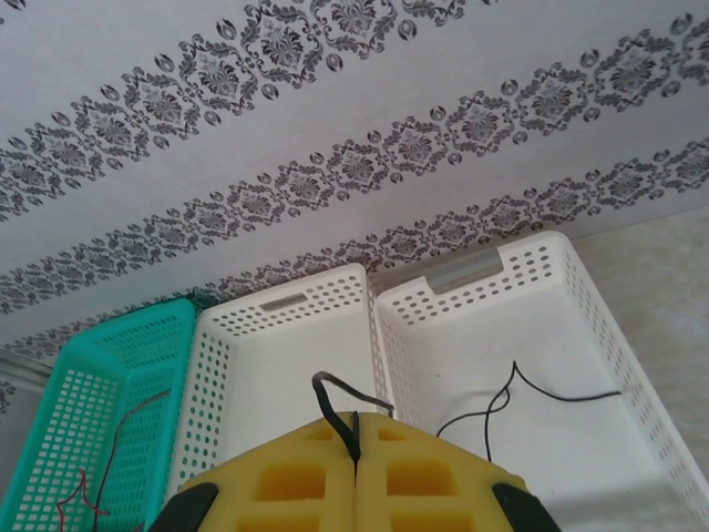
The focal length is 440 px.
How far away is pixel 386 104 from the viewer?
36.5cm

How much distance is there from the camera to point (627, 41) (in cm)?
31.9

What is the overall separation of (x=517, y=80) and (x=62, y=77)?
364 millimetres

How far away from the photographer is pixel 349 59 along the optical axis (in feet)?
1.091

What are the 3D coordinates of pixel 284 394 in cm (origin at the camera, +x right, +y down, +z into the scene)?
(-9.2, 16.0, 56.5)

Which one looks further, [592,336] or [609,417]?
[592,336]

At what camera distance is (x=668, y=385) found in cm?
39.4

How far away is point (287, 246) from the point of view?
1.723ft

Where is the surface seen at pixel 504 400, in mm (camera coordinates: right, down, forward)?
(154, 134, 446)

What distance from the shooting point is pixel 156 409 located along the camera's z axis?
2.134 feet

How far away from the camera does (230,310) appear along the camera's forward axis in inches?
23.00

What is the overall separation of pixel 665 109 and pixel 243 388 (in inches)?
22.11

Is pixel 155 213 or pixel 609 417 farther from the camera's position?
pixel 155 213

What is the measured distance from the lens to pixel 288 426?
1.775 feet

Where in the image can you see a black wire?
[330,415]

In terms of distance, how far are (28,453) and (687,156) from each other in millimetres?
841

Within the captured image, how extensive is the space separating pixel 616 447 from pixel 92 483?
2.195ft

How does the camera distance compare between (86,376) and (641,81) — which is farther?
(86,376)
